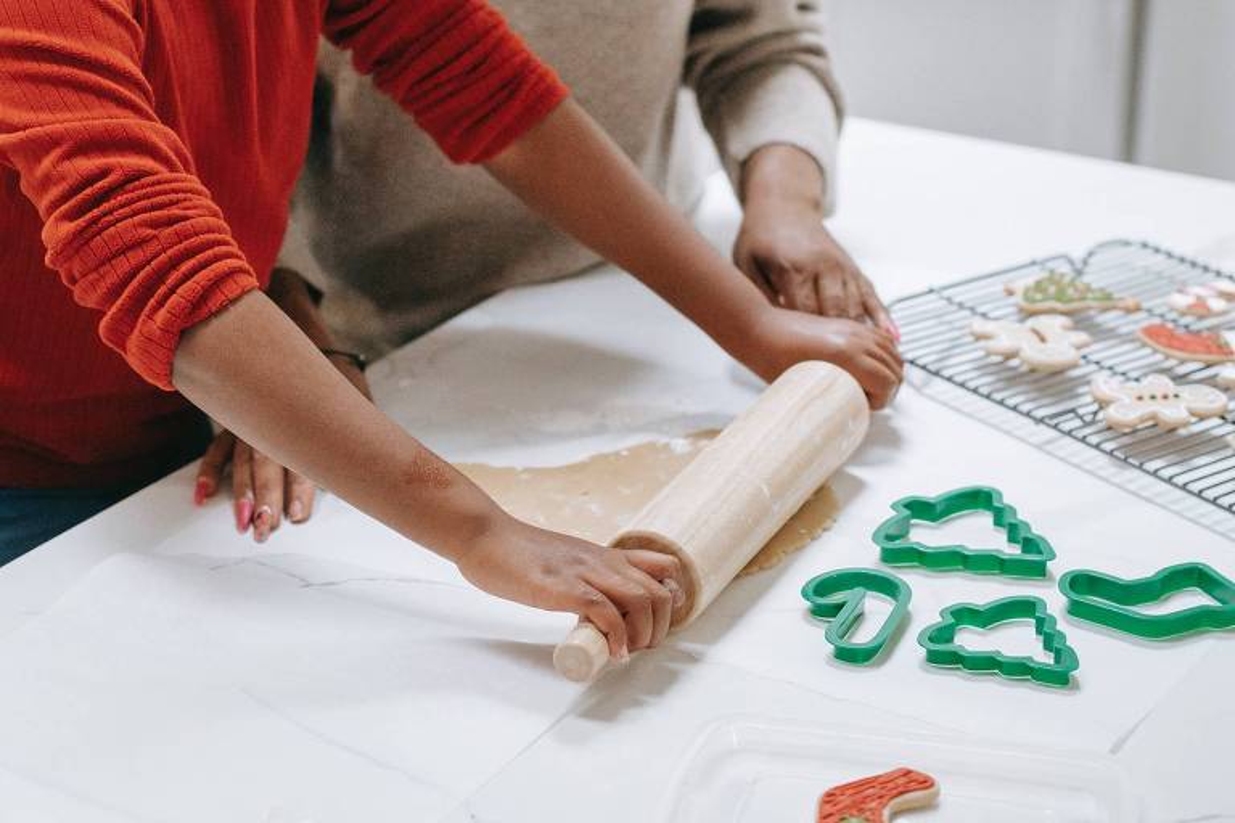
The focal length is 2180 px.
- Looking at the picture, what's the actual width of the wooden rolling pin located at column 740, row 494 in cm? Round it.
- Approximately 6 centimeters.
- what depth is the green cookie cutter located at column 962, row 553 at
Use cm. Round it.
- Approximately 123 centimeters.
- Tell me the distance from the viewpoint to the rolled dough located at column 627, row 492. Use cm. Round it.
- Approximately 133 centimeters.
